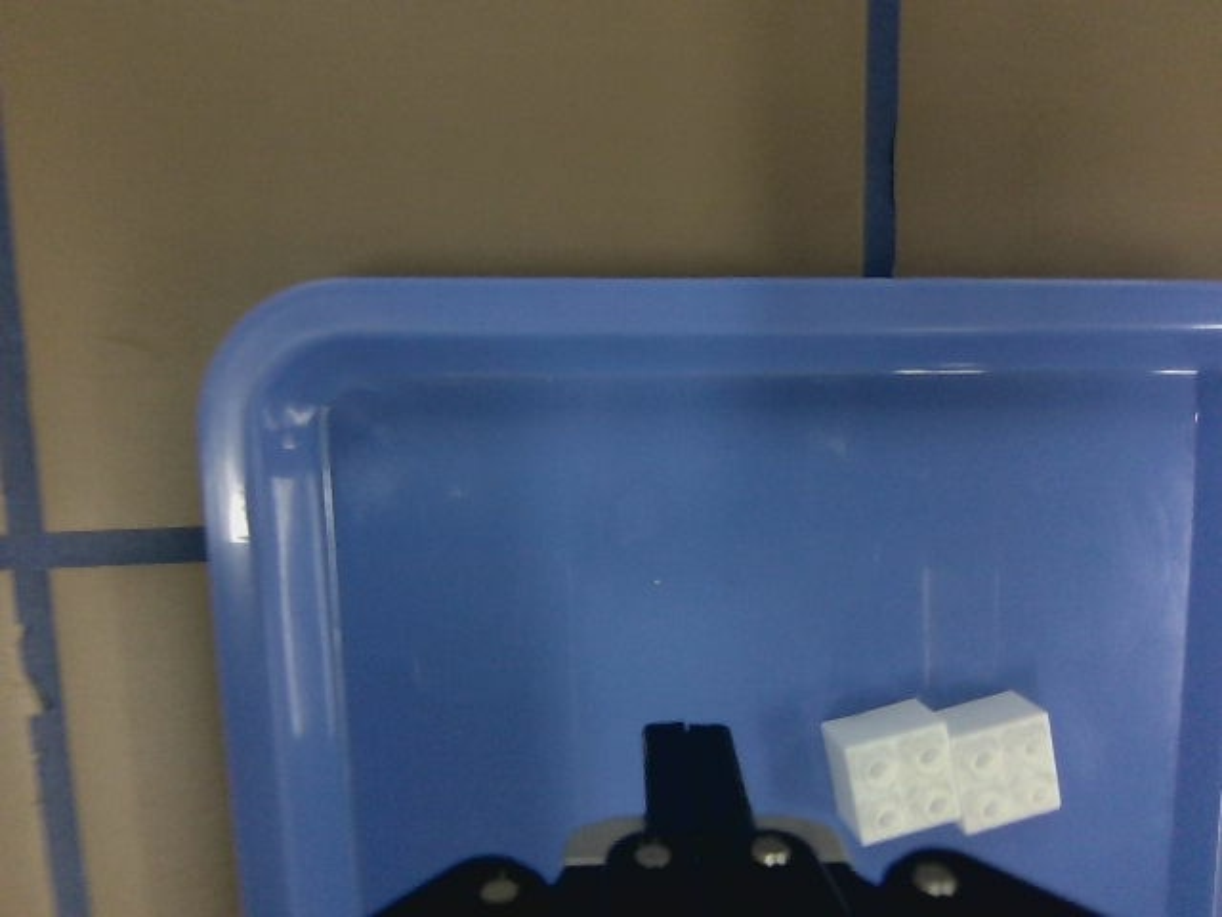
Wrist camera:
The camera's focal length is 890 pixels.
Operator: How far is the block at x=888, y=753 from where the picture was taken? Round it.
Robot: 26 cm or so.
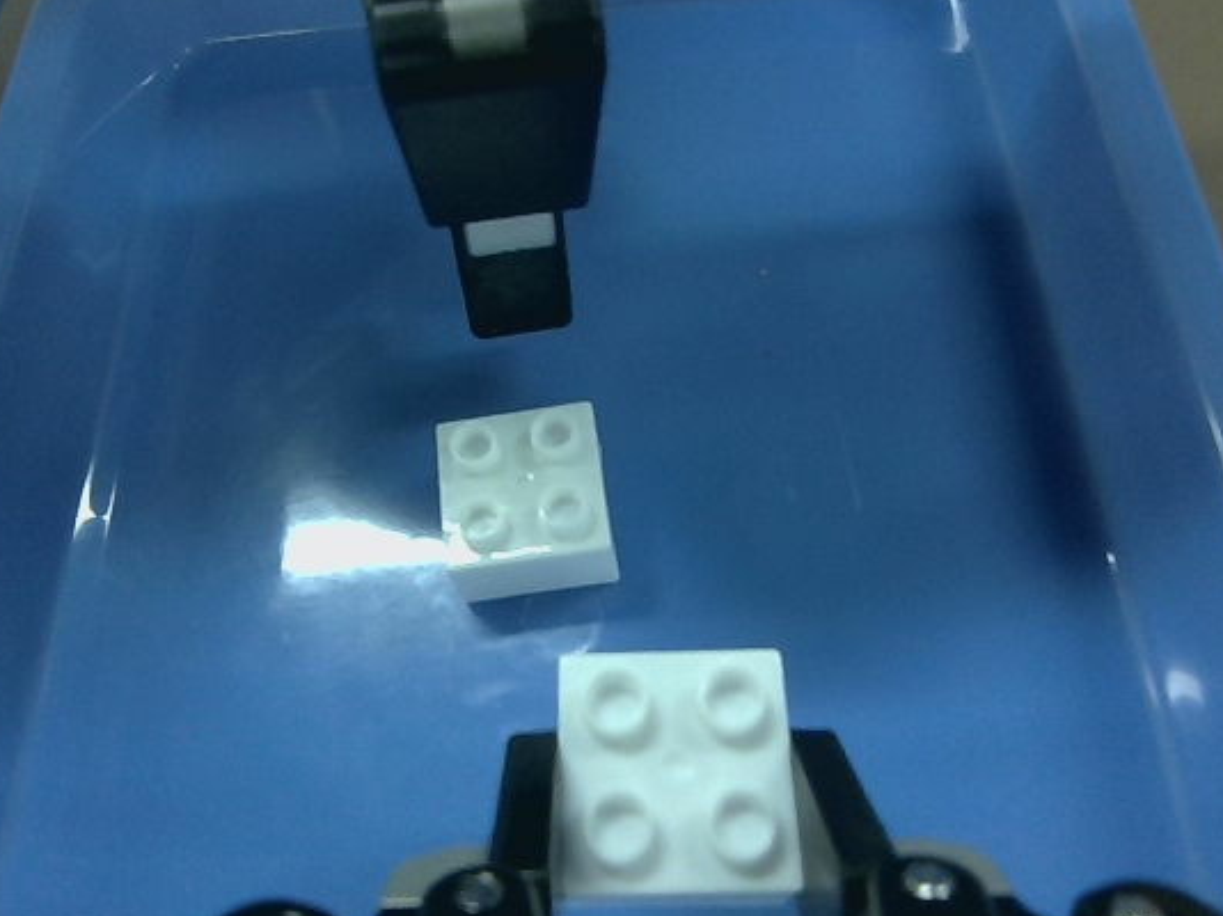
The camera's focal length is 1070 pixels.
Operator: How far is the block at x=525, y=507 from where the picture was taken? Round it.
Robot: 21 cm or so.
